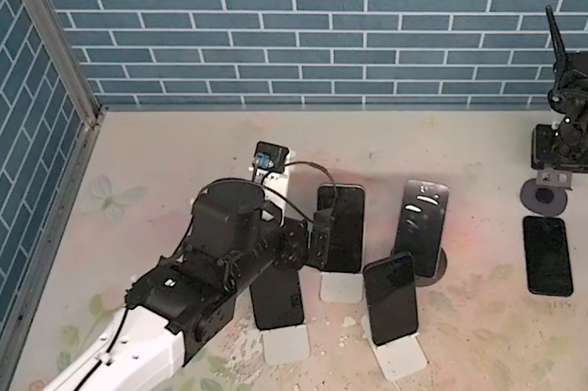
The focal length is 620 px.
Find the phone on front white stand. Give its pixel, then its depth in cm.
(393, 323), 88.6 cm
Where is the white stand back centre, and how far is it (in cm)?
(344, 287), 97.8 cm
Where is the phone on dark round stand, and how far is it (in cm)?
(423, 222), 95.2 cm
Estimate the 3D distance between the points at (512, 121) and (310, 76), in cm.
41.6
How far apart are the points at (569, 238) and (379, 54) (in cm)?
48.2
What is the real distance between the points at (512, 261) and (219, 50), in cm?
66.2
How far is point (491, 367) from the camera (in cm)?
90.9
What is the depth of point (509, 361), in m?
0.91
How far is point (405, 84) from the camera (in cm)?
124.6
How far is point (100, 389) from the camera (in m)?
0.48
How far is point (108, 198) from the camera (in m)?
1.11
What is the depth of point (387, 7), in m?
1.10
